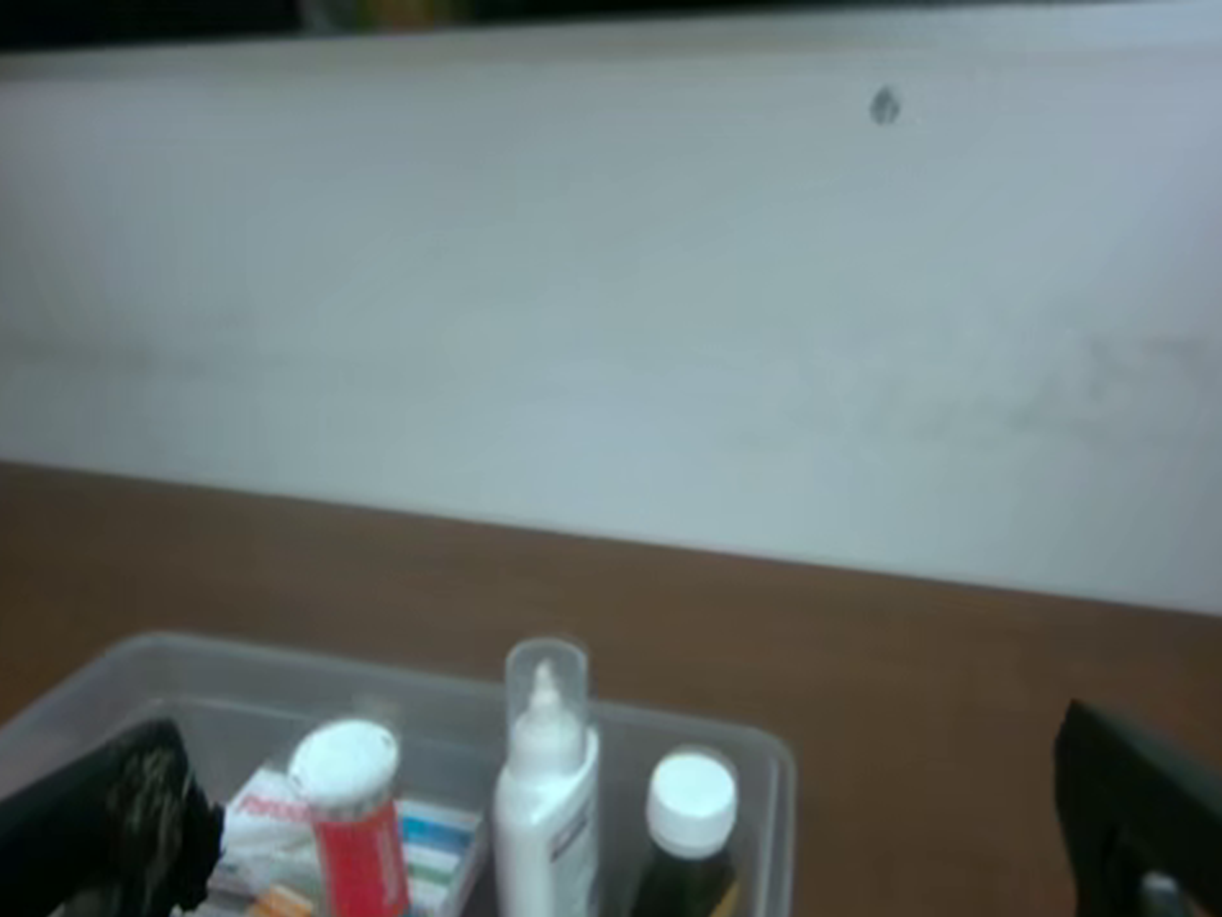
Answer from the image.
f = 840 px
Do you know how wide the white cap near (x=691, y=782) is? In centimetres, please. 3.0
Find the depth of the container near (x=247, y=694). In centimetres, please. 40.7
